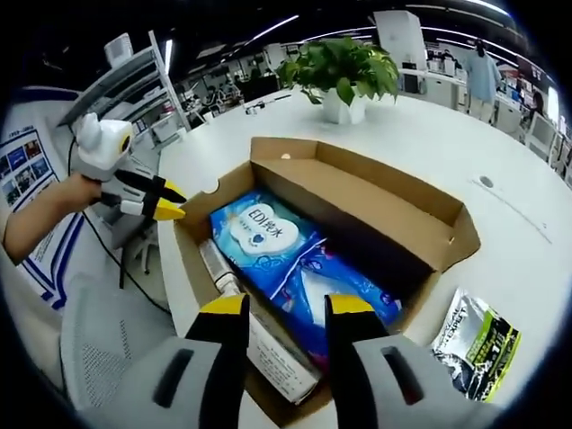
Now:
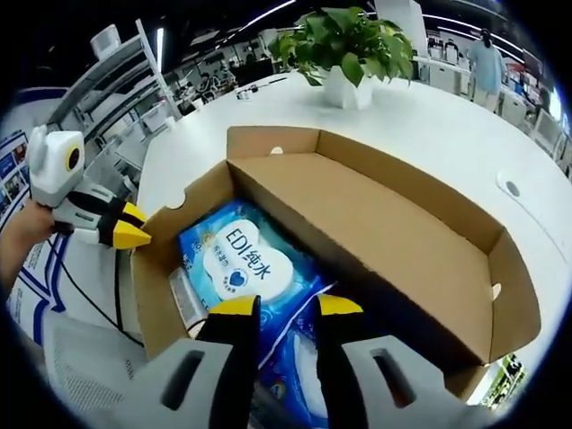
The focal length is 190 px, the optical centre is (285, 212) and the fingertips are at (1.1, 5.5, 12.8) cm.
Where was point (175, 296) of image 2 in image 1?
[205, 259]
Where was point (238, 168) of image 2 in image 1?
[260, 165]
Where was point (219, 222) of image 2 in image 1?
[242, 206]
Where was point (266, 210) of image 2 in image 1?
[279, 196]
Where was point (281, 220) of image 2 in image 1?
[291, 201]
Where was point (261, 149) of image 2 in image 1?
[275, 154]
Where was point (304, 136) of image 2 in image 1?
[306, 146]
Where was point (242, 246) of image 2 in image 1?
[261, 219]
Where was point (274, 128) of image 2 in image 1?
[284, 139]
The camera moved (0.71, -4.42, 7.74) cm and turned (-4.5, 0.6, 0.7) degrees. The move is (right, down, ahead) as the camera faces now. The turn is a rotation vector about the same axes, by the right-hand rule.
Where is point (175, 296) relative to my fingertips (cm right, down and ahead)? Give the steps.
Same point in image 1: (205, 259)
Lens distortion: too large to triangulate
Depth ≈ 17.0 cm
Right of the camera ≈ -12.2 cm
Down from the camera ≈ 9.3 cm
From the fingertips = (right, down, depth) - fingertips = (-12.2, 9.3, 17.0) - (1.1, 5.5, 12.8) = (-13.3, 3.8, 4.2) cm
Between the fingers? no
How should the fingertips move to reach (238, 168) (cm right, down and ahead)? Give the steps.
Same point in image 1: (260, 165)
Lens distortion: small
Without the rotation = (260, 165) rotated by (4.5, -0.6, -0.7) degrees = (257, 149)
Shift in x = 257 - 238 = 19 px
Pixels from centre = 257 - 285 = -28 px
Depth = (focal length * move right - pixels from centre * move ahead) / shift = (190 * 0.71 - (-28) * 7.74) / 19 = (134.9 - (-216.72)) / 19 = 351.62 / 19 = 18.5 cm
Right of the camera ≈ -4.8 cm
Down from the camera ≈ -4.5 cm
From the fingertips = (right, down, depth) - fingertips = (-4.8, -4.5, 18.5) - (1.1, 5.5, 12.8) = (-5.9, -10.0, 5.7) cm
Between the fingers? no
